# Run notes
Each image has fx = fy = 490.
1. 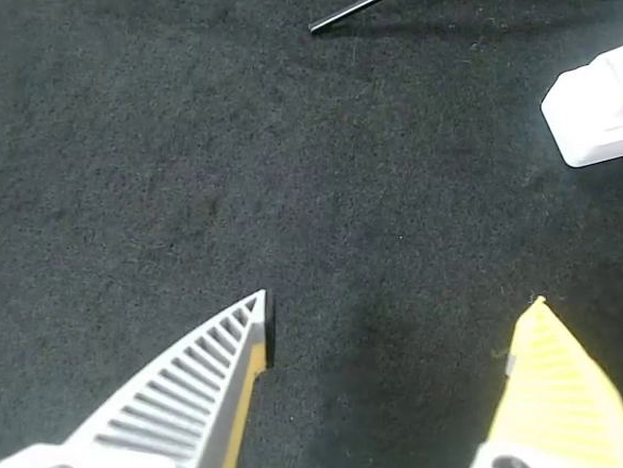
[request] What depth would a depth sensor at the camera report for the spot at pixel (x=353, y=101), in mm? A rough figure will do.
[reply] Around 191 millimeters.
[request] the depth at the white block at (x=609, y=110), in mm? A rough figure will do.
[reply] Around 155 millimeters.
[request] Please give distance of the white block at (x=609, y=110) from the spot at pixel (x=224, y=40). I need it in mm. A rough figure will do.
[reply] Around 142 millimeters.
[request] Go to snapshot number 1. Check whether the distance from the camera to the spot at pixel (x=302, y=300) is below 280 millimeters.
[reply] Yes.
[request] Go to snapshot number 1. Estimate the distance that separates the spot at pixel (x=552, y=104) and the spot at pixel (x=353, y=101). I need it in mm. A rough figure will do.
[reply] Around 70 millimeters.
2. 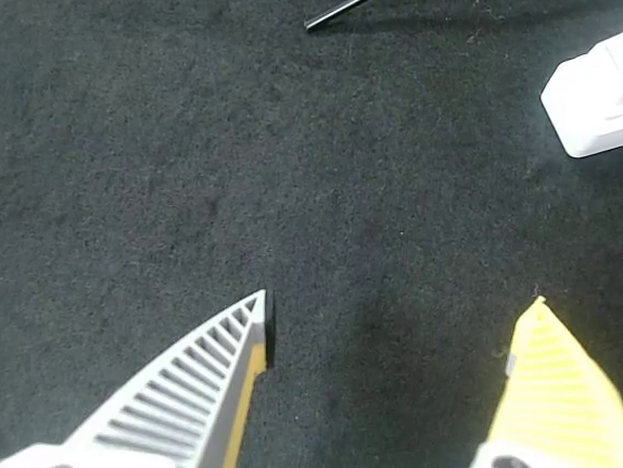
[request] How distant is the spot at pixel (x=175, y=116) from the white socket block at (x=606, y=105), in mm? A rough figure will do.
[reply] Around 150 millimeters.
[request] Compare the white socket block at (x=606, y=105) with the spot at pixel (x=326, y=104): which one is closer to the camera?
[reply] The white socket block at (x=606, y=105).
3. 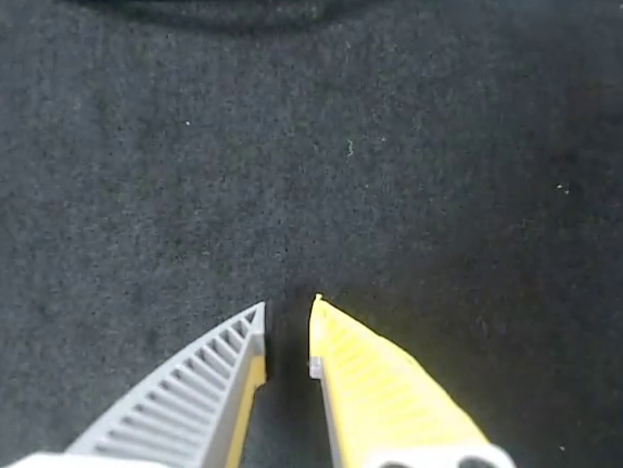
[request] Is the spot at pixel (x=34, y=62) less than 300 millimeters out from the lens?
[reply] Yes.
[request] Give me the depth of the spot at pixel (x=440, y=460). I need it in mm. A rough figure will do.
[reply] Around 73 millimeters.
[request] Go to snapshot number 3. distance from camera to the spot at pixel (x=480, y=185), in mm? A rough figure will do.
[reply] Around 139 millimeters.
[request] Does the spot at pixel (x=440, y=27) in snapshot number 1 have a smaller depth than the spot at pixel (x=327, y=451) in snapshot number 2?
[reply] No.
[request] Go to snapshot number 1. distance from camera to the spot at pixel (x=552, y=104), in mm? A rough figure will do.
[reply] Around 177 millimeters.
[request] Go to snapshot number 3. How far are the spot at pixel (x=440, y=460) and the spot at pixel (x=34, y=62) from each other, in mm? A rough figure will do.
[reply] Around 144 millimeters.
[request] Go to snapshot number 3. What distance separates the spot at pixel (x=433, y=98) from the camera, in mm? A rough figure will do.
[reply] Around 140 millimeters.
